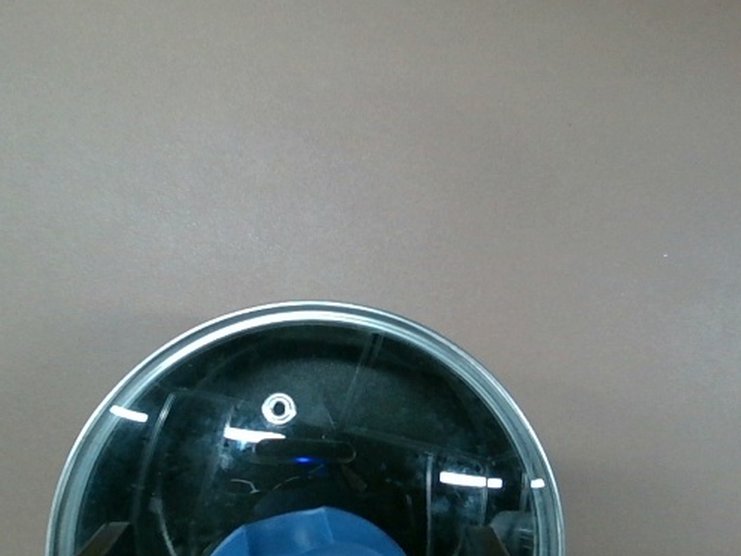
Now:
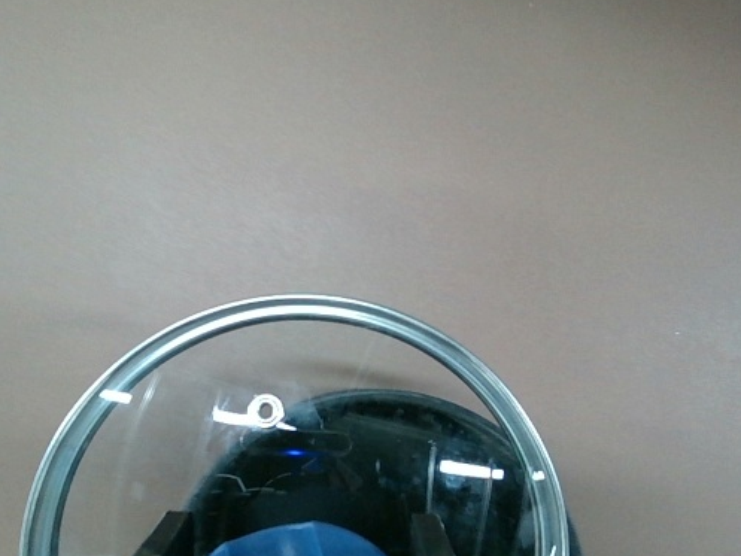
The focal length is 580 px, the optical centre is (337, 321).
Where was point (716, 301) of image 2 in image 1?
[708, 220]
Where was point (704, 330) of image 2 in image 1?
[695, 251]
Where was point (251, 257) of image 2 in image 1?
[188, 174]
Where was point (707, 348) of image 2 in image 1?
[699, 271]
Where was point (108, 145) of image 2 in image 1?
[26, 51]
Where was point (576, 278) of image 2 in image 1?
[552, 194]
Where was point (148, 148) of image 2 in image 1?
[71, 54]
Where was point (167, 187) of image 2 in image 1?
[94, 97]
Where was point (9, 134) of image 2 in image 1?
out of view
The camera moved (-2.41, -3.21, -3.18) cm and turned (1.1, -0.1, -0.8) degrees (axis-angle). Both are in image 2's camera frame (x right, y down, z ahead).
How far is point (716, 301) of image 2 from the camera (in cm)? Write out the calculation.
Same point in image 1: (708, 220)
Lens distortion: small
Without the rotation = (708, 220) rotated by (-1.1, 0.1, 0.8) degrees = (710, 237)
Parallax in y = 237 − 301 = -64 px
Pixels from centre = 237 − 321 = -84 px
Depth = (focal length × move down − pixels from centre × move ahead) / parallax = (580 × (-3.21) − (-84) × (-3.18)) / (-64) = (-1861.8 − 267.12) / (-64) = -2128.92 / (-64) = 33.3 cm
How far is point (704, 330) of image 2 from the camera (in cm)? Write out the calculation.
Same point in image 1: (695, 251)
Lens distortion: small
Without the rotation = (695, 251) rotated by (-1.1, 0.1, 0.8) degrees = (697, 267)
Parallax in y = 267 − 330 = -63 px
Pixels from centre = 267 − 321 = -54 px
Depth = (focal length × move down − pixels from centre × move ahead) / parallax = (580 × (-3.21) − (-54) × (-3.18)) / (-63) = (-1861.8 − 171.72) / (-63) = -2033.52 / (-63) = 32.3 cm
